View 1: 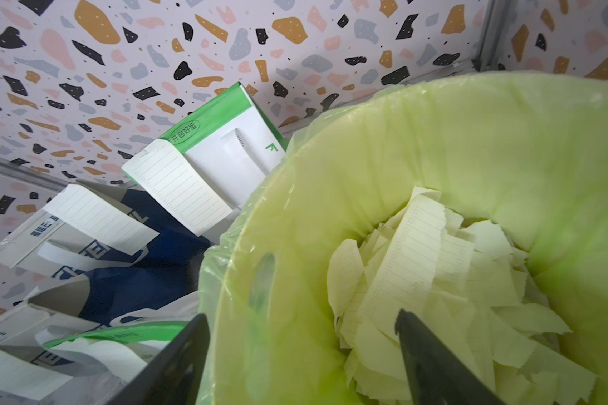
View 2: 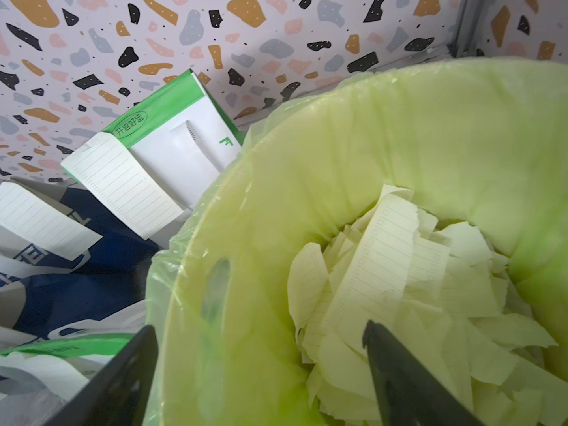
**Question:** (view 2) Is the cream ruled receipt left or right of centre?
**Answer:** left

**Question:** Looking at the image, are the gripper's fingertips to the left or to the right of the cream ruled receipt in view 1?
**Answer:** right

